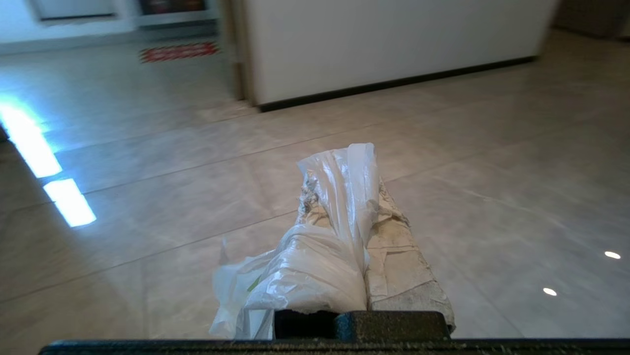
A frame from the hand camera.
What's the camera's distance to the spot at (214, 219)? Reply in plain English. In camera coordinates, the spot at (214, 219) has a depth of 1.07 m.
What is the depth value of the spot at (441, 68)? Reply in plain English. The spot at (441, 68) sits 2.09 m from the camera.
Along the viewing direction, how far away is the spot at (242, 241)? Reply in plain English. The depth of the spot at (242, 241) is 1.00 m.
